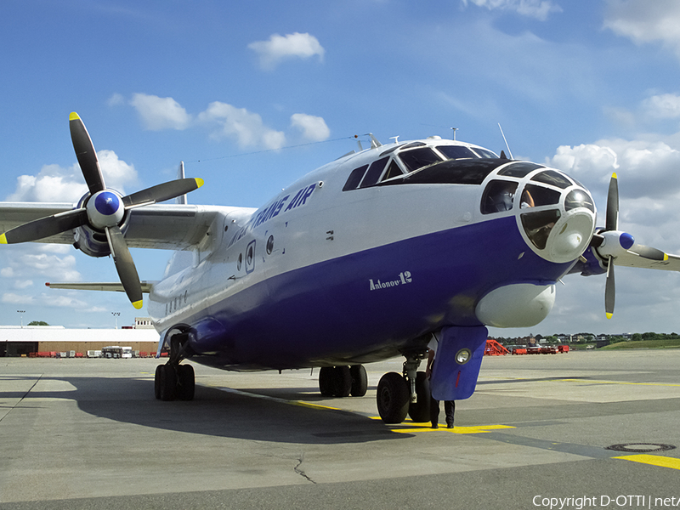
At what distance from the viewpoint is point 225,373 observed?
35.6 metres

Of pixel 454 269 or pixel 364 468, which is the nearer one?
pixel 364 468

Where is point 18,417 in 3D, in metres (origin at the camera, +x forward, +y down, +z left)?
(11.59, 3.11, 6.14)

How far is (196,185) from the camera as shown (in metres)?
13.4

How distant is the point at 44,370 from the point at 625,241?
115ft

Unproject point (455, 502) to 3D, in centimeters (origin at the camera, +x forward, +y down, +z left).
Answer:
(477, 199, -92)

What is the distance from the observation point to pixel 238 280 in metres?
12.9

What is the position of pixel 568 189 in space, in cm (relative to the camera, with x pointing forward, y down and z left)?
(716, -79, -276)

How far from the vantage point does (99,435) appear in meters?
9.20

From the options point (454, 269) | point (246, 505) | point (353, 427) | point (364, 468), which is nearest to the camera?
point (246, 505)

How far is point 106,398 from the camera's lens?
53.8ft

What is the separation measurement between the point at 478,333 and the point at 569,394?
825 cm

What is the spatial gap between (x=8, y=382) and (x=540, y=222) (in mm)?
23682

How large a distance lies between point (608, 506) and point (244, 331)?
9.17 metres

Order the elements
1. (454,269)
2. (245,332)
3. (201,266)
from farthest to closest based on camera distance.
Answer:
(201,266) > (245,332) > (454,269)

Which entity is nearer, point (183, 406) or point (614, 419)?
point (614, 419)

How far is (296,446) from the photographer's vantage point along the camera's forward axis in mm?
7925

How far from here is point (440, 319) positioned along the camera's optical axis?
8433 mm

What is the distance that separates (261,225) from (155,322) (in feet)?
34.6

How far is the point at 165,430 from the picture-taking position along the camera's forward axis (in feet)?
31.8

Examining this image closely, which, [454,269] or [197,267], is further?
[197,267]

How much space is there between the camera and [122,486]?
5.64 metres

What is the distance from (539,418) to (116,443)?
7.03 meters
